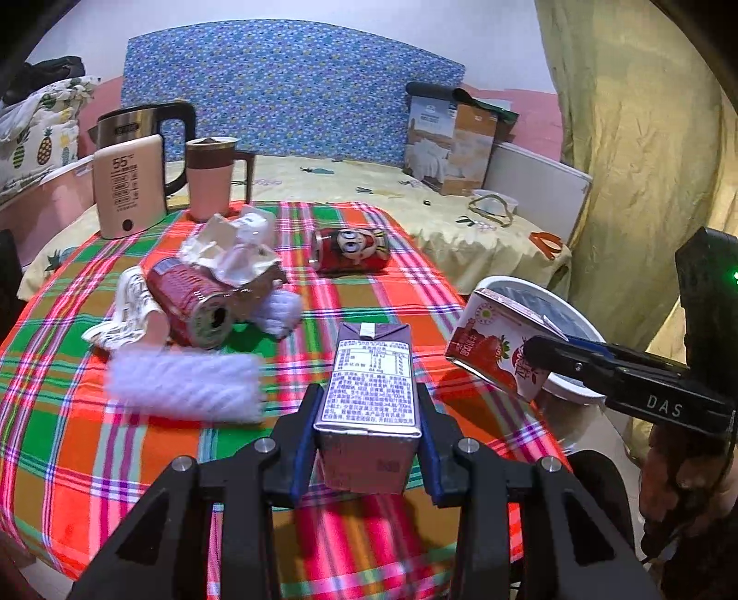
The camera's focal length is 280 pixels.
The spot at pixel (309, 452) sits 8.4cm from the camera.
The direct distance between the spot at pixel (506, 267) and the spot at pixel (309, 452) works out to 94.6cm.
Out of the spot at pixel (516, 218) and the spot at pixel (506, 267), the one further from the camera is the spot at pixel (516, 218).
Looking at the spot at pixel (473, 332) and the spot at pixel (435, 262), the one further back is the spot at pixel (435, 262).
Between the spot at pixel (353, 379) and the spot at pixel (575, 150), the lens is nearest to the spot at pixel (353, 379).
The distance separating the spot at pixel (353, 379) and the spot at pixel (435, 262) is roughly 72.2cm.
